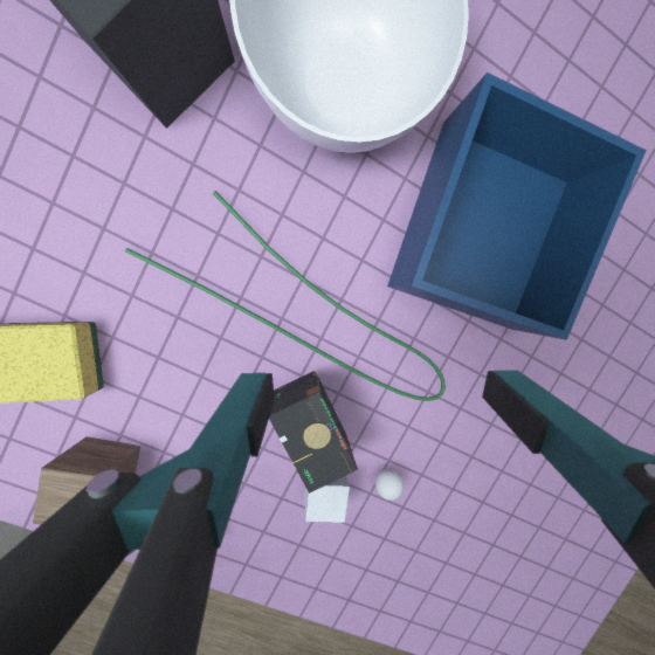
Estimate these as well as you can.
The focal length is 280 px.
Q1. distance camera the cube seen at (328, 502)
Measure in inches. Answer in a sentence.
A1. Along the camera's viewing axis, the cube seen at (328, 502) is 9.9 inches out.

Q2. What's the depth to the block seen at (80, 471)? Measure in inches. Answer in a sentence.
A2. The depth at the block seen at (80, 471) is 8.5 inches.

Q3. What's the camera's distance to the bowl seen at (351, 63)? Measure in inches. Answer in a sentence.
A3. The z-distance from the camera to the bowl seen at (351, 63) is 9.2 inches.

